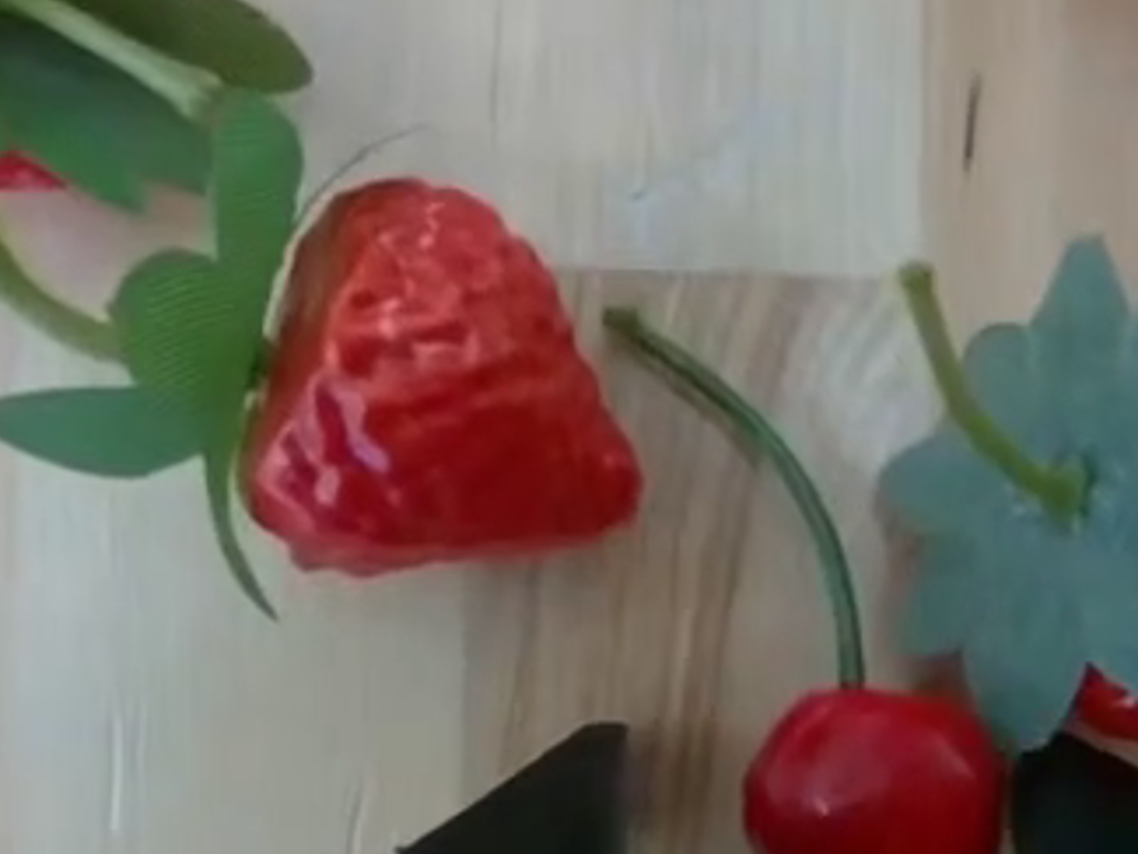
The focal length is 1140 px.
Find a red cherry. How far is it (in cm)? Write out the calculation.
Pixel: (877, 771)
Endpoints: (748, 814), (1000, 830)
Apparent size = sqrt((1000 - 748)^2 + (830 - 814)^2) = 253 px
Actual size: about 2.1 cm
Distance from the camera = focal length * actual size / apparent size = 1140 * 2.1 / 253 = 9.5 cm
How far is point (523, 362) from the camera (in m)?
0.091
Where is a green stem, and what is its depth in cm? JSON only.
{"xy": [621, 320], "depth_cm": 11.1}
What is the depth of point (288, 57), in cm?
10.6
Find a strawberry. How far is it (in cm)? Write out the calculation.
Pixel: (435, 446)
Endpoints: (400, 179), (453, 557)
Apparent size = sqrt((453 - 400)^2 + (557 - 179)^2) = 382 px
Actual size: about 3.1 cm
Distance from the camera = focal length * actual size / apparent size = 1140 * 3.1 / 382 = 9.3 cm
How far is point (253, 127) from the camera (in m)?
0.089
